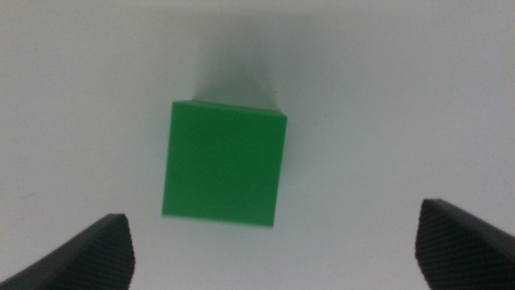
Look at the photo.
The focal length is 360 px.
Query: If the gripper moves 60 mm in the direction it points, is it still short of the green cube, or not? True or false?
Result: false
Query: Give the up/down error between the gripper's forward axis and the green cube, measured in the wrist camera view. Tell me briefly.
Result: About 6 mm up.
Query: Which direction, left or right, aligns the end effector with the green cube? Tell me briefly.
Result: Going by the photo, left.
